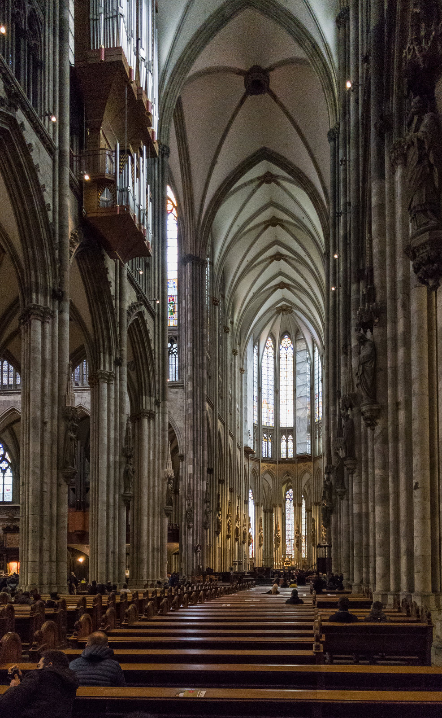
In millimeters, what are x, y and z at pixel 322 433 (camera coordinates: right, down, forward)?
(7855, 5799, 62344)

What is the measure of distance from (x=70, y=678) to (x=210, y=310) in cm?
4158

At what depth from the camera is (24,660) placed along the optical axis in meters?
10.5

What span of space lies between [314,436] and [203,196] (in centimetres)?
2878

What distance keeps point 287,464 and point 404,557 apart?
176 feet

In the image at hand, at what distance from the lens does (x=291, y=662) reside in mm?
6461

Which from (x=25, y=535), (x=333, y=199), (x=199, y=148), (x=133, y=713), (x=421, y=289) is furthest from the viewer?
(x=199, y=148)

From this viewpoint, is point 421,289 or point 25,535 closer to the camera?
point 421,289

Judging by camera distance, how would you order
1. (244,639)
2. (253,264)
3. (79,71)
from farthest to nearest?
(253,264)
(79,71)
(244,639)

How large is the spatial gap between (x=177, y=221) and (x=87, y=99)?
18.4 metres

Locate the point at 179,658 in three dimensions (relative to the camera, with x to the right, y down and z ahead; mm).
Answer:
(-338, 2438, 6547)

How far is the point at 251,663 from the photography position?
643cm

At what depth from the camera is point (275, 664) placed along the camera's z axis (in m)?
6.12

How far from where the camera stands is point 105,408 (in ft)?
80.7

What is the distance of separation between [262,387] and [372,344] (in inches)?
2048

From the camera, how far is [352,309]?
20.6 meters

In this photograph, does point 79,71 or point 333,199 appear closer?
point 79,71

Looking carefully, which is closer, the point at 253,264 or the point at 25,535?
the point at 25,535

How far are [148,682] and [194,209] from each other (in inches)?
1404

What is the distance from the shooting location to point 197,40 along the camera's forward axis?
31734 millimetres

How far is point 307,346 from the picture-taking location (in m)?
64.9

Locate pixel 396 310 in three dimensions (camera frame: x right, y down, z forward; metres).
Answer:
(2.87, -0.80, 13.15)

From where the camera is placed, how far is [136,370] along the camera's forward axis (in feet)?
98.9
